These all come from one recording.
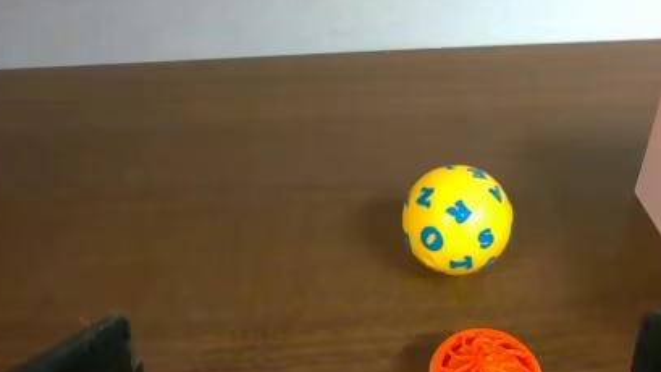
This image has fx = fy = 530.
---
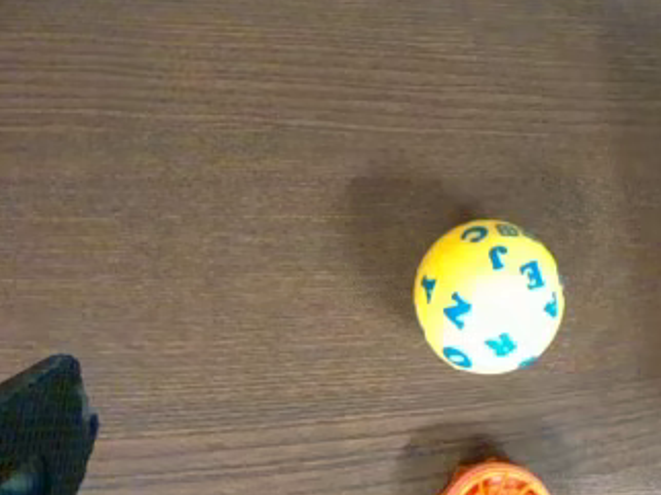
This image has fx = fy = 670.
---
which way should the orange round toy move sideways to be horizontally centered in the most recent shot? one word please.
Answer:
left
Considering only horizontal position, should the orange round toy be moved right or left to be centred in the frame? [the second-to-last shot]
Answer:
left
